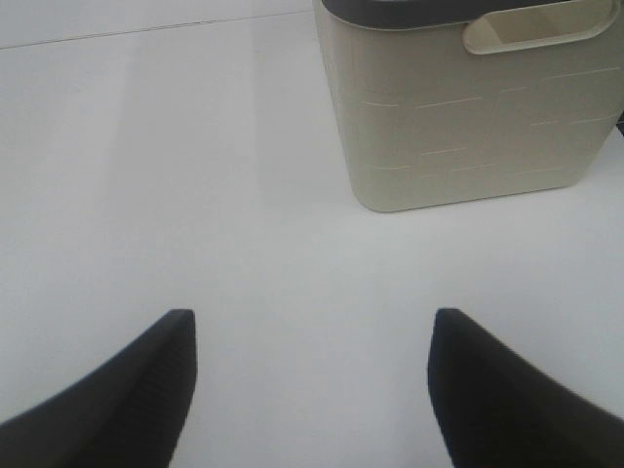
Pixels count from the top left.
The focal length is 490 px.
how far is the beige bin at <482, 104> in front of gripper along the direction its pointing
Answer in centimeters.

24.1

